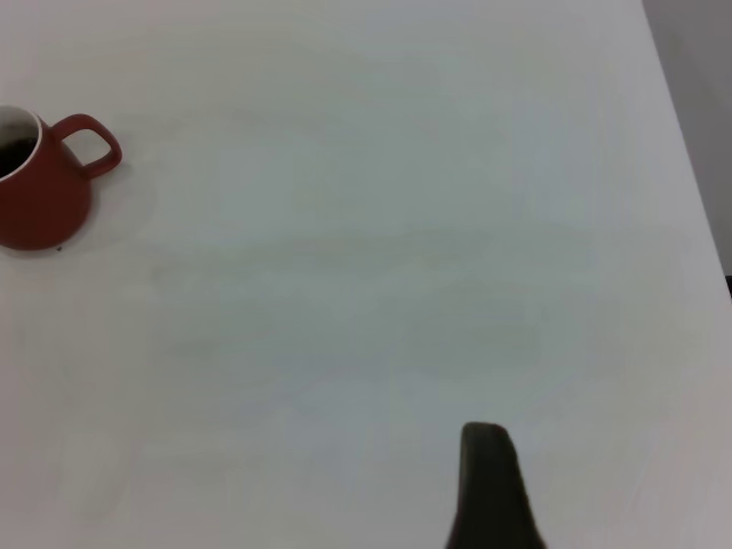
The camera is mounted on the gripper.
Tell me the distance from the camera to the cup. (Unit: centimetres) 52.7
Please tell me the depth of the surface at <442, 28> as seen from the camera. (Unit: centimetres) 68.4
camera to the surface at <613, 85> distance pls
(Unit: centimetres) 64.1
